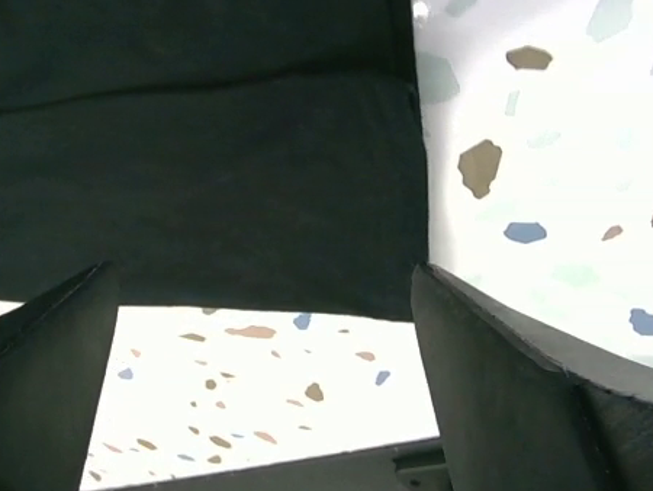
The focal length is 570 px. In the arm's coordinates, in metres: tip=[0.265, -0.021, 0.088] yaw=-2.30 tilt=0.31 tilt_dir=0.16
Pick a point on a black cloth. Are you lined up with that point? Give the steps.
Black cloth: pixel (74, 58)
Going straight down, the gripper lands at: (320, 114)
Offset right in the image ≈ -0.099 m
Offset up in the image ≈ 0.011 m
Image right, in the arm's axes = (cos(yaw), sin(yaw)) = (cos(-2.30), sin(-2.30)) = (-0.666, -0.746)
Image up, in the arm's axes = (-sin(yaw), cos(yaw)) = (0.746, -0.666)
Move = offset right * image right + offset up * image up = -0.099 * (-0.666, -0.746) + 0.011 * (0.746, -0.666) = (0.074, 0.067) m
Goal = tip + move = (0.265, -0.021) + (0.074, 0.067) = (0.339, 0.046) m
Distance to move = sqrt(0.074^2 + 0.067^2) = 0.100 m
Lined up (within 0.02 m)? 0.100 >= 0.02, so no
